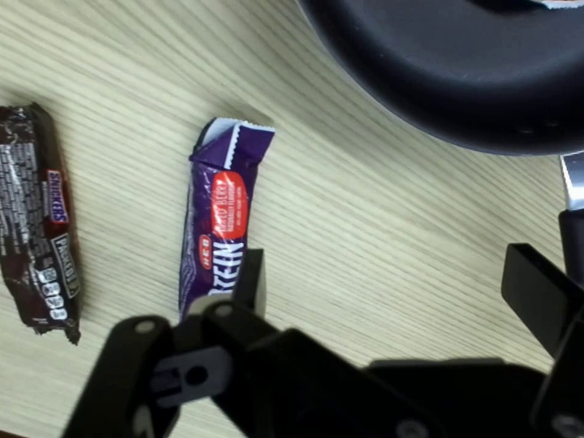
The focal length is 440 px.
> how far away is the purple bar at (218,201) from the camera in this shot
9.2 inches
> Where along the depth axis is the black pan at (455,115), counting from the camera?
9.2 inches
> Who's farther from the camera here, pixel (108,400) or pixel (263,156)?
Pixel (263,156)
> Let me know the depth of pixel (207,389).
4.3 inches
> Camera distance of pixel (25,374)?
11.6 inches
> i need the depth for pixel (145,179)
10.2 inches
